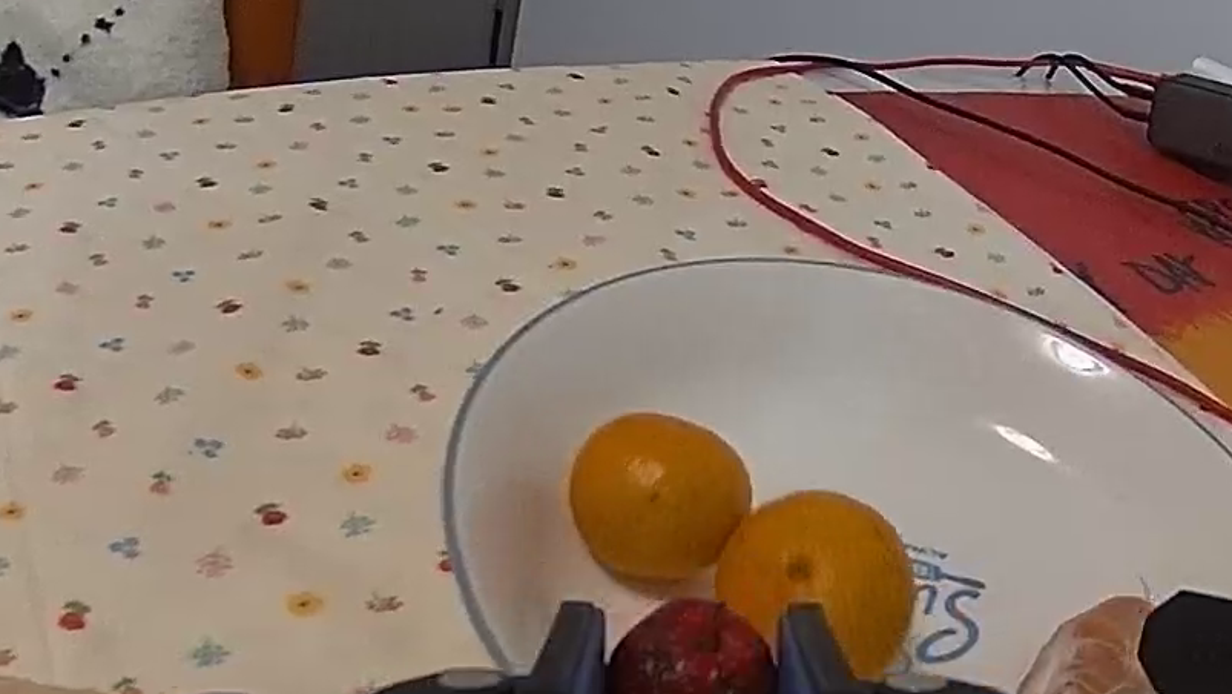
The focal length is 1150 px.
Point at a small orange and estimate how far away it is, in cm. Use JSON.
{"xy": [827, 551], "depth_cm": 22.5}
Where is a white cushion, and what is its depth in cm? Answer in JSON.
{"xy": [118, 17], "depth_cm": 67.3}
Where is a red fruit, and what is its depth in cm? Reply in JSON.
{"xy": [691, 676], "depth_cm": 13.6}
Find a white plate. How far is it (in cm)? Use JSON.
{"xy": [1039, 482], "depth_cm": 30.7}
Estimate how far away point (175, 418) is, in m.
0.277
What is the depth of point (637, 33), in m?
1.657
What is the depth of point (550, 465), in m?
0.257
